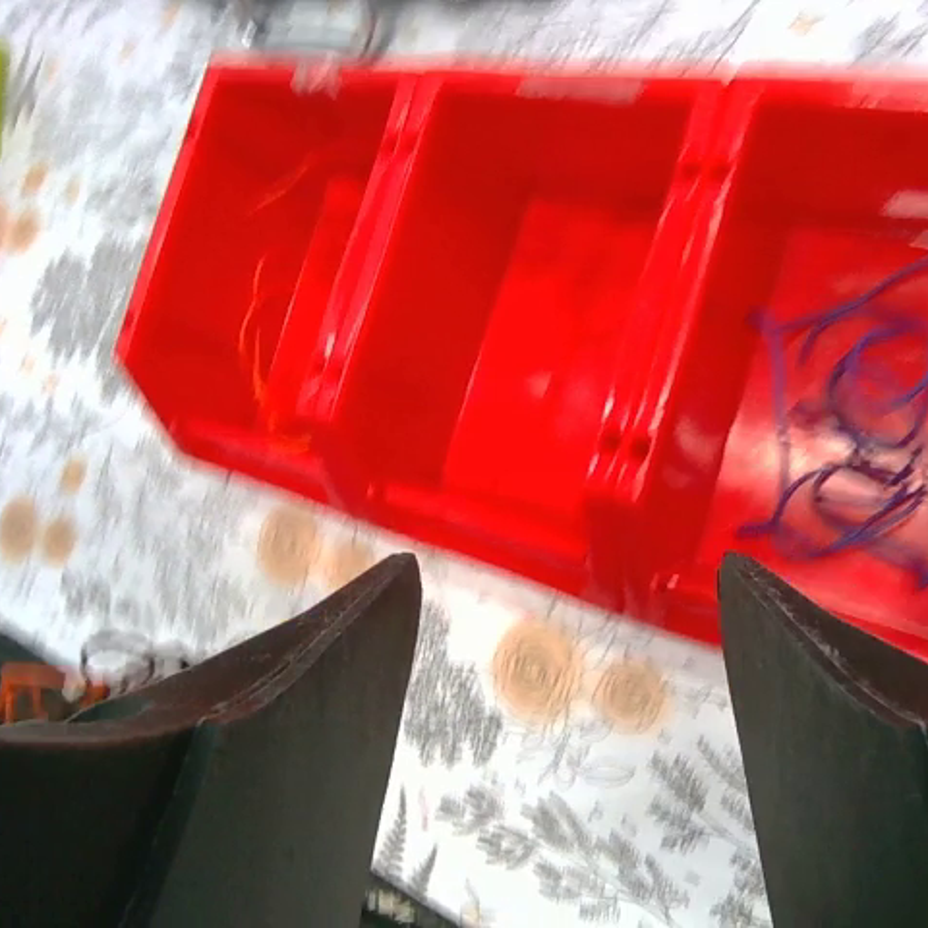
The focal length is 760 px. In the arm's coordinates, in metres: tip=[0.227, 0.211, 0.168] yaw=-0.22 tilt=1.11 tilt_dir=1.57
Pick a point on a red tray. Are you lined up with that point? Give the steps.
Red tray: at (443, 304)
Going straight down, the gripper lands at: (704, 590)
Error right in the picture ≈ -0.107 m
Error up in the picture ≈ 0.118 m
Picture right, in the arm's axes = (cos(yaw), sin(yaw)) = (cos(-0.22), sin(-0.22)) = (0.976, -0.218)
Picture up, in the arm's axes = (-sin(yaw), cos(yaw)) = (0.218, 0.976)
Move = error right × picture right + error up × picture up = -0.107 × (0.976, -0.218) + 0.118 × (0.218, 0.976) = (-0.079, 0.138) m
Target = tip + move = (0.227, 0.211) + (-0.079, 0.138) = (0.148, 0.349) m
Distance to move = √((-0.079)² + 0.138²) = 0.159 m
Lined up (within 0.02 m)? 0.159 ≥ 0.02, so no
